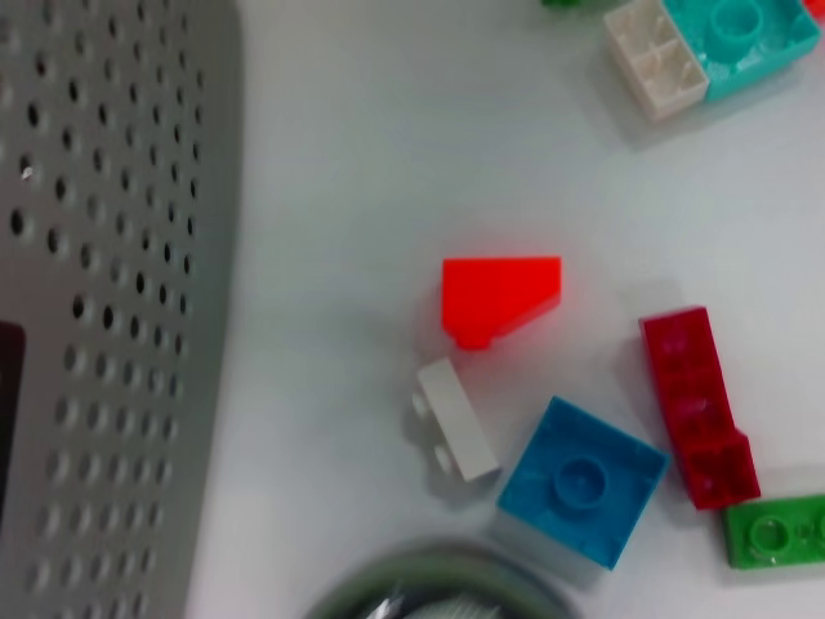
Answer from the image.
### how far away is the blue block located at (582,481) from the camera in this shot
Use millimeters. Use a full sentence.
Along the camera's viewing axis, the blue block located at (582,481) is 195mm out.

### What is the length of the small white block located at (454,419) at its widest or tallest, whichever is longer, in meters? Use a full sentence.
Judging from the image, the small white block located at (454,419) is about 0.031m long.

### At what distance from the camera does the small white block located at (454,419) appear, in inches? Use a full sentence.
The distance from the camera to the small white block located at (454,419) is 7.8in.

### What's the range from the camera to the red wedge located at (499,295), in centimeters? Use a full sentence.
The range from the camera to the red wedge located at (499,295) is 20.2cm.

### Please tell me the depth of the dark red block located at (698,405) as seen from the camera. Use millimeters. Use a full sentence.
The camera sees the dark red block located at (698,405) at a depth of 193mm.

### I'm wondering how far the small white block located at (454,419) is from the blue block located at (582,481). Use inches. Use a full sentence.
The distance from the blue block located at (582,481) to the small white block located at (454,419) is 1.4in.

